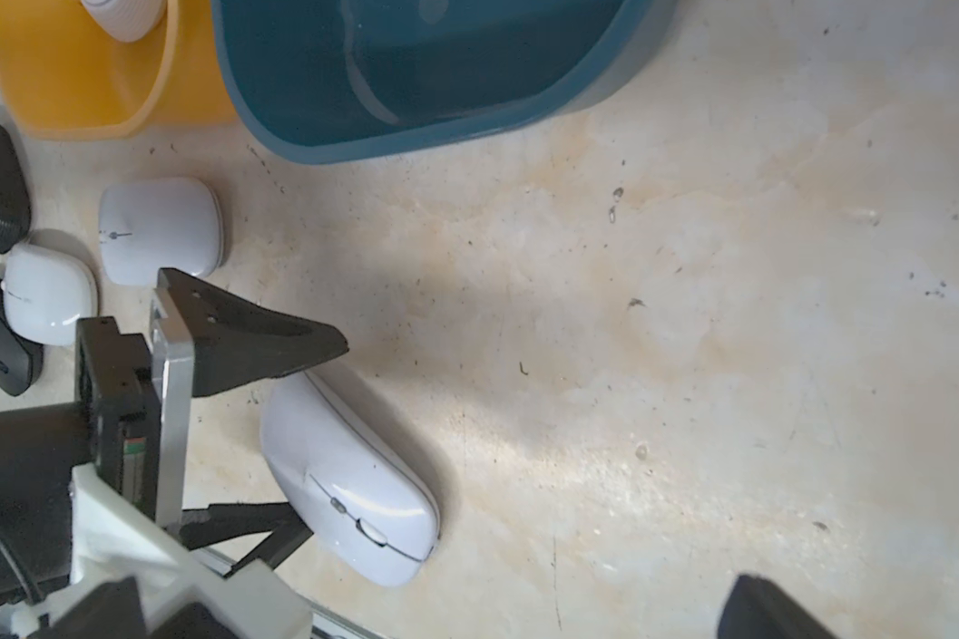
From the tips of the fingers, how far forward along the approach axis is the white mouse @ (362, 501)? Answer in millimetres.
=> 134 millimetres
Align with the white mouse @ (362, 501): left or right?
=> Left
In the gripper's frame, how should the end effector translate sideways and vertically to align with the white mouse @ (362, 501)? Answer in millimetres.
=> 36 millimetres left and 132 millimetres down
